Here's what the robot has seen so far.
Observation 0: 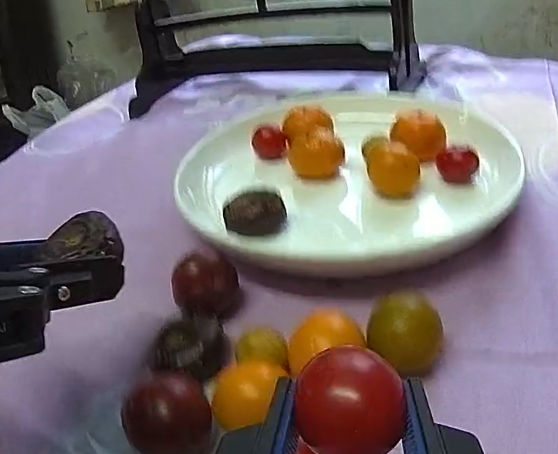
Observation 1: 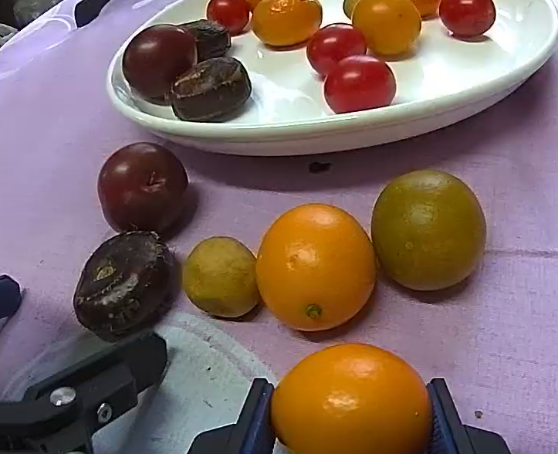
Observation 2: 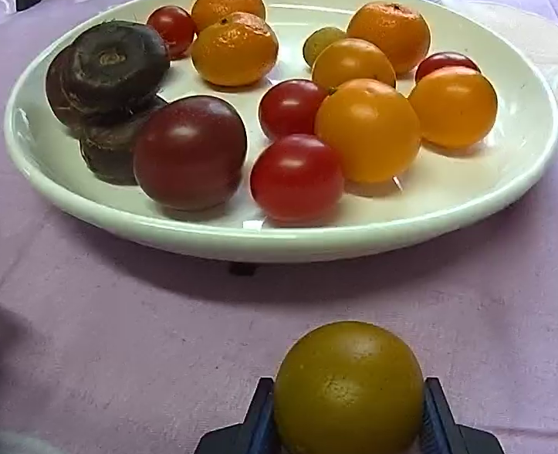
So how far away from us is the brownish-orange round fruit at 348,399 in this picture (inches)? Depth: 3.7 inches.
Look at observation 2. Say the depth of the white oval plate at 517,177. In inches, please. Roughly 5.5 inches.
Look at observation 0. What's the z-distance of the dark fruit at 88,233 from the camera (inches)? About 8.0 inches.
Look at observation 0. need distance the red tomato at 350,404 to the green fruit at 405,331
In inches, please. Roughly 4.4 inches.
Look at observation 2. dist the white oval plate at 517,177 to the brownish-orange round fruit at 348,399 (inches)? About 3.7 inches apart.
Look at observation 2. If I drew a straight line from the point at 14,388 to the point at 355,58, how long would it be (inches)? Estimated: 7.1 inches.
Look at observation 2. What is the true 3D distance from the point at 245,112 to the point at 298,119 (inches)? Just about 1.8 inches.
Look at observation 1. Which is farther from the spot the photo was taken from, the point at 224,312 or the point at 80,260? The point at 80,260 is further away.
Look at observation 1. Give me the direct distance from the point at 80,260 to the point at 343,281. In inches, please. Roughly 5.1 inches.
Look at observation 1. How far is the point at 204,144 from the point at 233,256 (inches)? Approximately 2.4 inches.
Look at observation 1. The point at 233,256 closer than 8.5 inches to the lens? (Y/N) Y
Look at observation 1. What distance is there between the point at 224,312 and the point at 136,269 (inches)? It's about 1.4 inches.
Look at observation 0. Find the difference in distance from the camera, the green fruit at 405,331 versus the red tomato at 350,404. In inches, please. 4.1 inches farther.
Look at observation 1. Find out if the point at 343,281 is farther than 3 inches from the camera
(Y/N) Y
